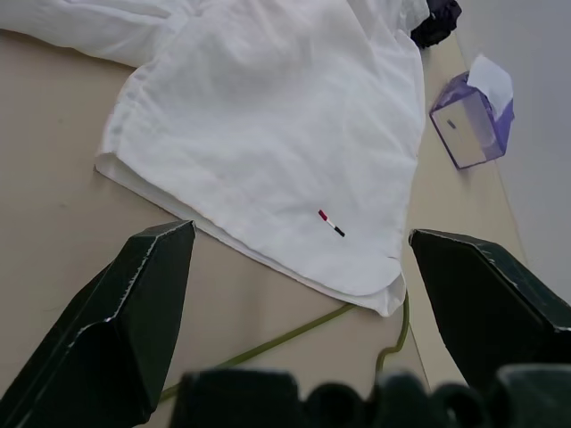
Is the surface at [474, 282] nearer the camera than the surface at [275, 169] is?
yes
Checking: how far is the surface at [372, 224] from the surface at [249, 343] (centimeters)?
about 15.6 cm
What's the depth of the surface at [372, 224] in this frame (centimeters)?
about 29.9 cm
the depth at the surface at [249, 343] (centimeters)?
about 19.3 cm
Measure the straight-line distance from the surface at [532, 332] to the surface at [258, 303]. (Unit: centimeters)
about 15.9 cm
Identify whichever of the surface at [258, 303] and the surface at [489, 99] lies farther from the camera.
the surface at [489, 99]
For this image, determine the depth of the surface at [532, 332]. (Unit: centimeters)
about 5.9 cm
